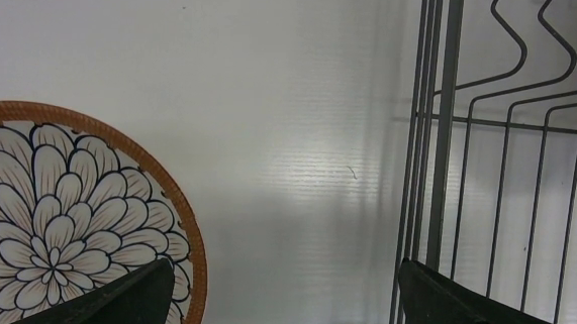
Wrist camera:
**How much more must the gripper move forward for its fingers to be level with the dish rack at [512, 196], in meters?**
That'd be 0.126 m.

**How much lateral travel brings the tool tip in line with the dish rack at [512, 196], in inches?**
Something like 6.7 in to the right.

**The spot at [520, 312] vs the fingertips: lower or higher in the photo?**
In the photo, the spot at [520, 312] appears lower than the fingertips.

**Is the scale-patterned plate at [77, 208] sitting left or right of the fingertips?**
For the scale-patterned plate at [77, 208], it's left.

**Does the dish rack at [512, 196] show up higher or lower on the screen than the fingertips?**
In the picture, the dish rack at [512, 196] appears higher than the fingertips.

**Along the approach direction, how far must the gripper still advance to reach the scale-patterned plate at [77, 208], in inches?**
The scale-patterned plate at [77, 208]: 3.4 in.

